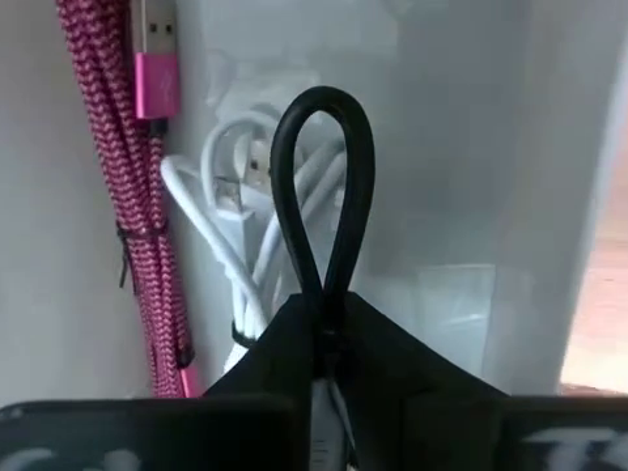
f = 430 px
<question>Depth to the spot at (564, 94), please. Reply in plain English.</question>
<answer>In this image, the depth of the spot at (564, 94) is roughly 0.092 metres.</answer>
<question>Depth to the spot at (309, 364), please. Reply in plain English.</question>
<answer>In this image, the depth of the spot at (309, 364) is roughly 0.070 metres.</answer>
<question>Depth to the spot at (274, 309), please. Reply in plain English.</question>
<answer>In this image, the depth of the spot at (274, 309) is roughly 0.124 metres.</answer>
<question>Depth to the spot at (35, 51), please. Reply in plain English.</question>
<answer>In this image, the depth of the spot at (35, 51) is roughly 0.118 metres.</answer>
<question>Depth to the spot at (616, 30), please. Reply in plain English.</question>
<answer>In this image, the depth of the spot at (616, 30) is roughly 0.085 metres.</answer>
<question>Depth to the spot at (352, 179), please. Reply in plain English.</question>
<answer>In this image, the depth of the spot at (352, 179) is roughly 0.089 metres.</answer>
